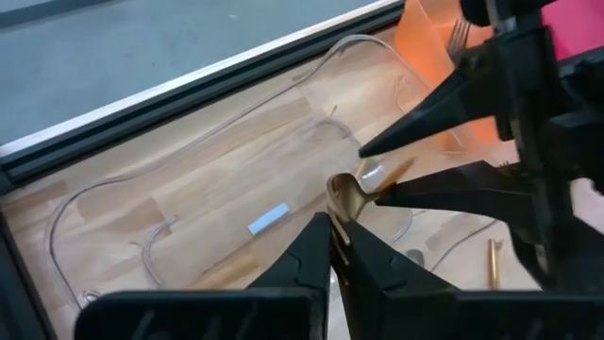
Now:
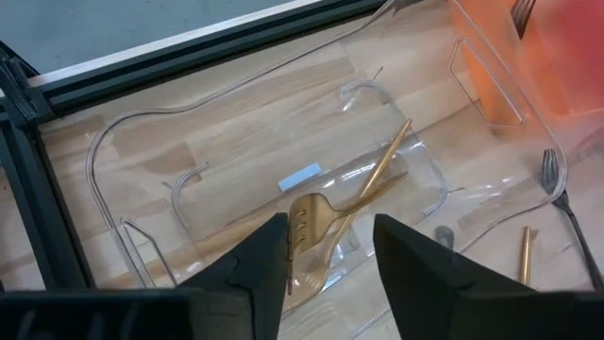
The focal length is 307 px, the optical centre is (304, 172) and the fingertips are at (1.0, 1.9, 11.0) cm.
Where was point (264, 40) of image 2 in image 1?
[225, 90]
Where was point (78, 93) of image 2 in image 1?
[38, 163]
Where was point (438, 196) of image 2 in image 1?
[404, 220]
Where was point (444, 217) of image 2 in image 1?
[413, 240]
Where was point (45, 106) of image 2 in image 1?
[4, 180]
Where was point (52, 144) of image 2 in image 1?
[13, 215]
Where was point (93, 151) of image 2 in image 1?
[56, 218]
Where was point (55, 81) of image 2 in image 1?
[14, 153]
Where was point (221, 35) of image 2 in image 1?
[184, 89]
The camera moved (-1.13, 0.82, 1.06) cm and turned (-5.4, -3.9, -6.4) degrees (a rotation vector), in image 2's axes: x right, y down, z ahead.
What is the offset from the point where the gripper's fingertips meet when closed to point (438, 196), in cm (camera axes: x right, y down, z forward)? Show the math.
Same point in image 1: (404, 220)
Lens distortion: small
With the camera's turn undone = (404, 220) rotated by (5.4, 3.9, 6.4) degrees = (422, 204)
Parallax in x = 422 - 438 = -16 px
Pixels from centre = 422 - 304 = 118 px
Depth = (focal length · move right - pixels from centre · move ahead) / parallax = (307 · (-1.13) - 118 · 1.06) / (-16) = (-346.91 - 125.08) / (-16) = -471.99 / (-16) = 29.5 cm
Right of the camera = (x - centre x) · depth / focal length = (438 - 304) · 29.5 / 307 = 12.9 cm
Down from the camera = (y - centre y) · depth / focal length = (196 - 172) · 29.5 / 307 = 2.3 cm
Offset = (right, down, depth) - fingertips = (12.9, 2.3, 29.5) - (1.0, 1.9, 11.0) = (11.9, 0.4, 18.5) cm
Would closing now pinch that exact spot? no
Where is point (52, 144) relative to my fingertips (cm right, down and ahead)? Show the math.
Same point in image 1: (13, 215)
Lens distortion: small
With the camera's turn undone = (13, 215) rotated by (5.4, 3.9, 6.4) degrees = (50, 155)
Parallax in y = 155 - 144 = 11 px
Pixels from centre = 155 - 172 = -17 px
Depth = (focal length · move down - pixels from centre · move ahead) / parallax = (307 · 0.82 - (-17) · 1.06) / 11 = (251.74 - (-18.02)) / 11 = 269.76 / 11 = 24.5 cm
Right of the camera ≈ -20.4 cm
Down from the camera ≈ -2.3 cm
Offset = (right, down, depth) - fingertips = (-20.4, -2.3, 24.5) - (1.0, 1.9, 11.0) = (-21.4, -4.2, 13.5) cm
Would closing now pinch that exact spot? no
